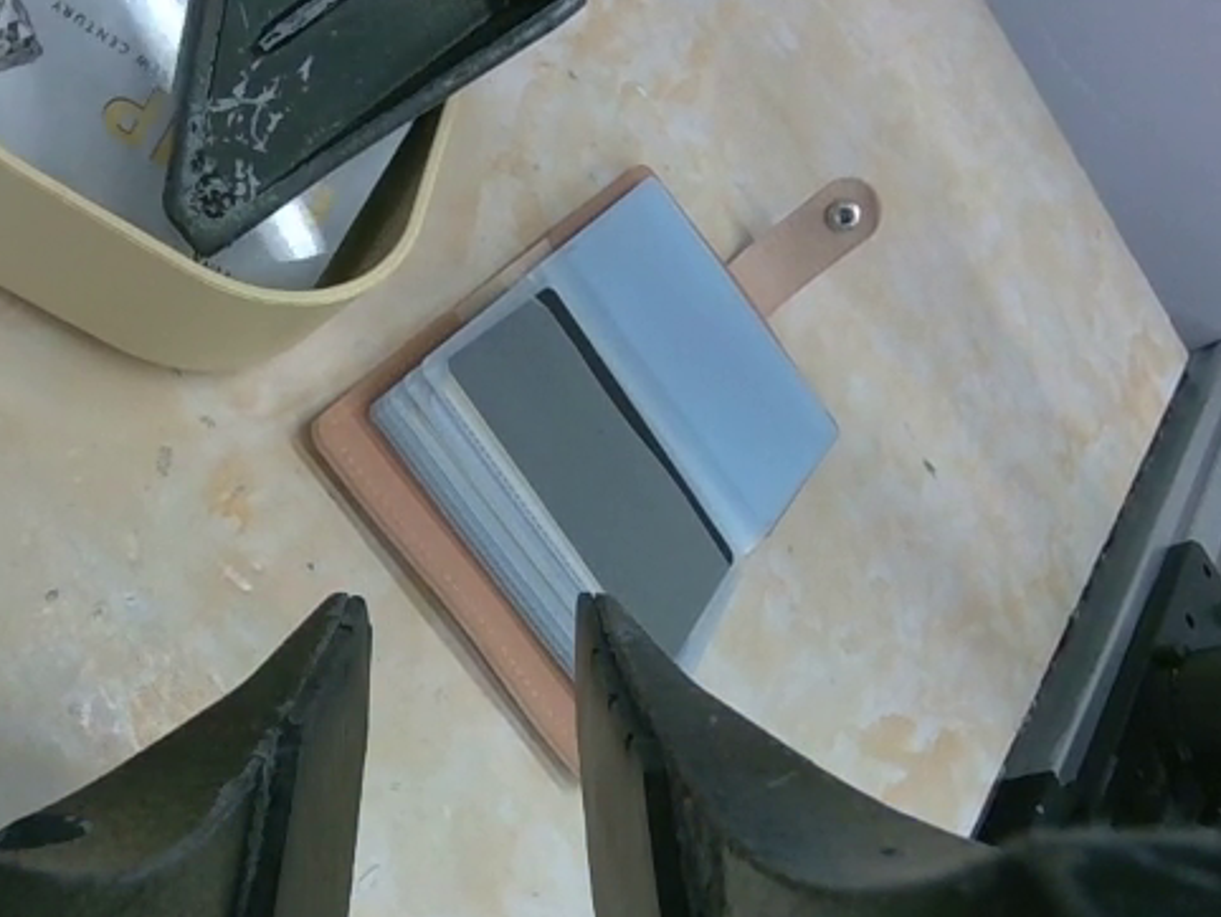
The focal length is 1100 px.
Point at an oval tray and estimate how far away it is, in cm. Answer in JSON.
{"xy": [36, 252], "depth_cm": 18.4}
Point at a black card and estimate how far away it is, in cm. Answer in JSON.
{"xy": [588, 467], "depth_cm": 25.6}
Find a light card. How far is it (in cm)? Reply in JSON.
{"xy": [39, 24], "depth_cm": 20.1}
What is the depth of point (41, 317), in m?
0.21
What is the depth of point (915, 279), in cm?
41.7
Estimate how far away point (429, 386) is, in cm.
23.4
